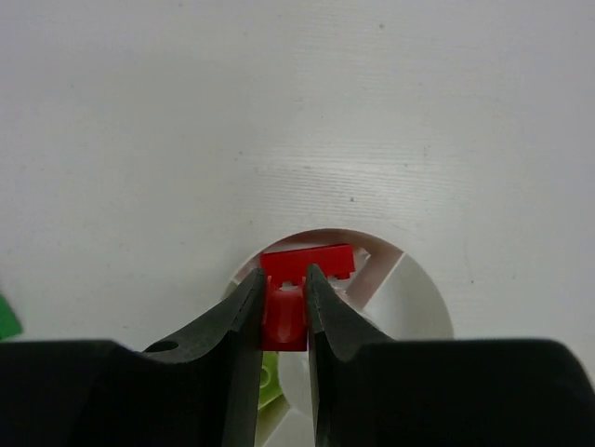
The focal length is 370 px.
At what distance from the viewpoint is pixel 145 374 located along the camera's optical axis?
0.143 feet

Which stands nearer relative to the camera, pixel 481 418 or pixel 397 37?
pixel 481 418

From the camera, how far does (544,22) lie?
0.321 meters

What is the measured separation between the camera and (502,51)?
319mm

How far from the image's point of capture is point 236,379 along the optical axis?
8.7cm

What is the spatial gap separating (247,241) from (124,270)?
10.6cm

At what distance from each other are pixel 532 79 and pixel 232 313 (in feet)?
1.147

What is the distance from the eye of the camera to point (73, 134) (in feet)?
1.005

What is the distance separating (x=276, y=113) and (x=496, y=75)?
0.196m

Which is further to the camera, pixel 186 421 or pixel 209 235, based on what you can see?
pixel 209 235

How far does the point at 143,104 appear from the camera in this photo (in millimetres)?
309

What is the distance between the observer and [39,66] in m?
0.307

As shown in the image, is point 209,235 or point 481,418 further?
point 209,235

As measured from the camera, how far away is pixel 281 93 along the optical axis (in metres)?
0.312

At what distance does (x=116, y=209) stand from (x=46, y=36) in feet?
0.520

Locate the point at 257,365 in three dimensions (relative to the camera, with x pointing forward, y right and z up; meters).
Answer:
(0.127, -0.014, -0.048)

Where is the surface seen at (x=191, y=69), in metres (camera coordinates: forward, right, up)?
(0.311, -0.092, 0.133)
